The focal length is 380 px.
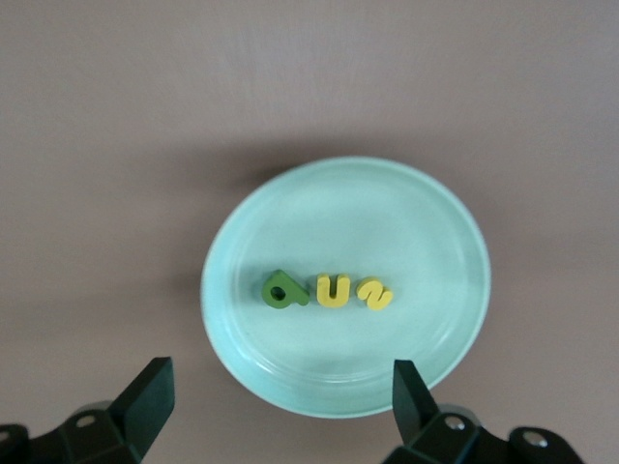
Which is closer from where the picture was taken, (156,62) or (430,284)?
(156,62)

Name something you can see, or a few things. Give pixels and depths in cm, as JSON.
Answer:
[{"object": "green plate", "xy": [338, 222], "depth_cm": 26.1}]

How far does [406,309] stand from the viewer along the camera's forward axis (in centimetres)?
28.4

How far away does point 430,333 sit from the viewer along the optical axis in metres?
0.28

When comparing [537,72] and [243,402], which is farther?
[243,402]

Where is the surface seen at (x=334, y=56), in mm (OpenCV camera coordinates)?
(14, -110, 232)

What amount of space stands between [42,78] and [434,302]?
30.2 centimetres

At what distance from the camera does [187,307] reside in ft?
0.92

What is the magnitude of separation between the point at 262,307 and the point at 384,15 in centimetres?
21.1

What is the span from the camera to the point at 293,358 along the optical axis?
29.2cm

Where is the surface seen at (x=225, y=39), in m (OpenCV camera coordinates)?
(-0.052, -0.118, 0.226)

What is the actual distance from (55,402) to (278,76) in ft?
1.02

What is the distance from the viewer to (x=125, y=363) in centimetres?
29.4

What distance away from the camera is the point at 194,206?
0.26 metres

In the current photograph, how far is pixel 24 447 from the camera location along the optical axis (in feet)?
0.33

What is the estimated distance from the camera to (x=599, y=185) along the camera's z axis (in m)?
0.27

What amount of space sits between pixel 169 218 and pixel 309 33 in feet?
0.50

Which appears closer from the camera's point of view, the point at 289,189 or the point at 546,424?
the point at 289,189
